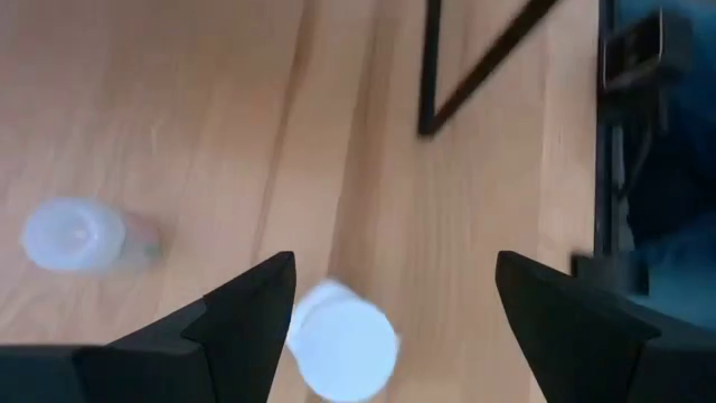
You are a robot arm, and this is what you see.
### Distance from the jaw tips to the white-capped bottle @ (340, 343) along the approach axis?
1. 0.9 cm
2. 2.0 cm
2. 2.0 cm

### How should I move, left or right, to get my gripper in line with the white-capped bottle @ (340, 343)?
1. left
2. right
1. left

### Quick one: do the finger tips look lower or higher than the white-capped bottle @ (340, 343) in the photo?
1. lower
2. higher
2. higher

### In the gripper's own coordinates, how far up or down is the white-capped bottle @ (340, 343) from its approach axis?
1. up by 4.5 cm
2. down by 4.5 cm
2. down by 4.5 cm

